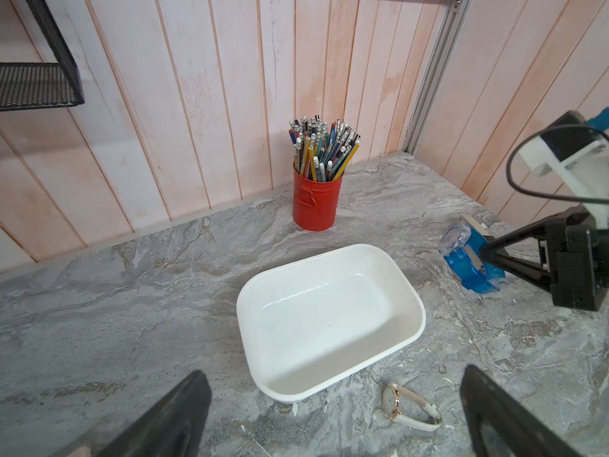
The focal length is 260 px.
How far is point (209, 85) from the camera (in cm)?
42.1
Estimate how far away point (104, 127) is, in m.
0.373
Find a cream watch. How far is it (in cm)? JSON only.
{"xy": [390, 395], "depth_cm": 32.4}
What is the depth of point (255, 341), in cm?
34.2
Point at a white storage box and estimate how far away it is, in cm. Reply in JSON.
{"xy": [329, 311], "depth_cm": 40.0}
